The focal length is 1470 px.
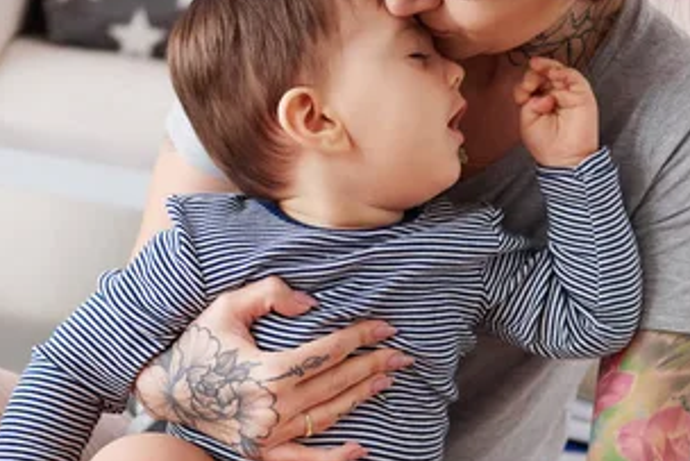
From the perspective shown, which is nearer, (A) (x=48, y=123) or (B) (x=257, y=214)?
(B) (x=257, y=214)

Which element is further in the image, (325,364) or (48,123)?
(48,123)

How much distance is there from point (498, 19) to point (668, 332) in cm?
25

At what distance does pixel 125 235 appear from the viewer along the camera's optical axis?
7.61 ft

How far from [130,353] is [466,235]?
229mm

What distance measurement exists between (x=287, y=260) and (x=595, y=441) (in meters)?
0.25

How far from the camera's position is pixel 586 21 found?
104 cm

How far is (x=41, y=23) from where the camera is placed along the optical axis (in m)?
2.53

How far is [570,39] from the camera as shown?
3.40ft

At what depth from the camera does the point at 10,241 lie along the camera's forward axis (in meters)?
2.27

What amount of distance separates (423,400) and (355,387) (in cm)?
6

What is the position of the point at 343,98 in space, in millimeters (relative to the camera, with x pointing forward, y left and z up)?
(935, 1, 83)

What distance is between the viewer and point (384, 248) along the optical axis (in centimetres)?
94

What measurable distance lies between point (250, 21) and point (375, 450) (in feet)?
0.94

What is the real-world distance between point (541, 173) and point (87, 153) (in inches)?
26.2

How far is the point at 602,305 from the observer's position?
3.15 feet

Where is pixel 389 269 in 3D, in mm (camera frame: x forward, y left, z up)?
(938, -28, -25)

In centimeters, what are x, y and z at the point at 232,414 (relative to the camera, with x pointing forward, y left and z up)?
(91, 7, -11)

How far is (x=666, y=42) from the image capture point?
1049mm

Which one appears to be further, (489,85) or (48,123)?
(48,123)

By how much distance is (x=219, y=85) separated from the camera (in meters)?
0.97
